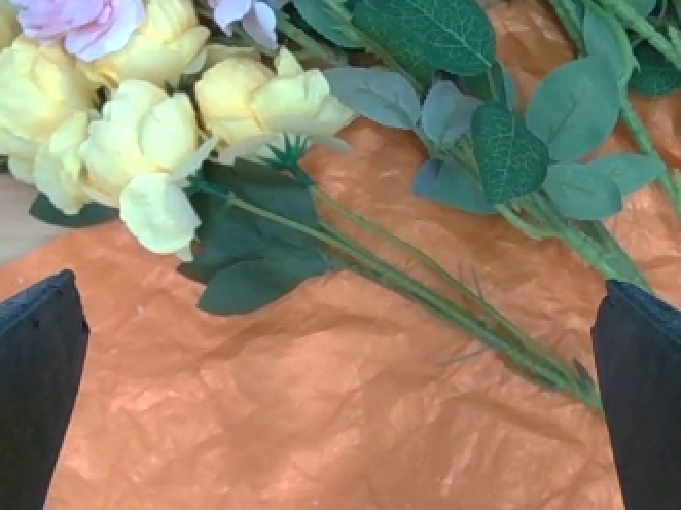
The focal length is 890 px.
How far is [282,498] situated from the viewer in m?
0.333

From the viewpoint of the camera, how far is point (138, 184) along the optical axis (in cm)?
29.6

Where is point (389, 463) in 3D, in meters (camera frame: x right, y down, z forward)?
(0.018, 0.078, 0.339)

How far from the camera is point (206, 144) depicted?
0.299 metres

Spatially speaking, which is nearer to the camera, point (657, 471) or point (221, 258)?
point (657, 471)

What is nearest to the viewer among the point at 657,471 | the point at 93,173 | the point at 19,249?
the point at 657,471

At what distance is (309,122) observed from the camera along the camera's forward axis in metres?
0.306

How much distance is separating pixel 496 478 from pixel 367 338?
71mm

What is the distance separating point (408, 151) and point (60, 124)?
5.28 inches

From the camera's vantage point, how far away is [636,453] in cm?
12.9

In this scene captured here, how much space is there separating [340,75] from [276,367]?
114mm

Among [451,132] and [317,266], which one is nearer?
[451,132]

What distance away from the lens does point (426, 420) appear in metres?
0.342

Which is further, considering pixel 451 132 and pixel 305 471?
pixel 305 471

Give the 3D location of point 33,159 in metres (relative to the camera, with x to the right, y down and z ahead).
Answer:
(-0.113, -0.035, 0.326)

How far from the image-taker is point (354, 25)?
310 mm

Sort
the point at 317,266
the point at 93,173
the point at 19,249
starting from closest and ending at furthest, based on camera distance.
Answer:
the point at 93,173 < the point at 317,266 < the point at 19,249

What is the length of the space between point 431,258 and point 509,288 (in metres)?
0.033

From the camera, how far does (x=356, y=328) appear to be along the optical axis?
1.144 ft

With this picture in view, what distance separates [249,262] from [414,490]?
0.104 m

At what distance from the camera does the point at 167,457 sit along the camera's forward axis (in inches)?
13.20

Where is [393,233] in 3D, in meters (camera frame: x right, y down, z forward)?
(0.021, -0.009, 0.351)

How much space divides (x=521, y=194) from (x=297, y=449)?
5.16 inches
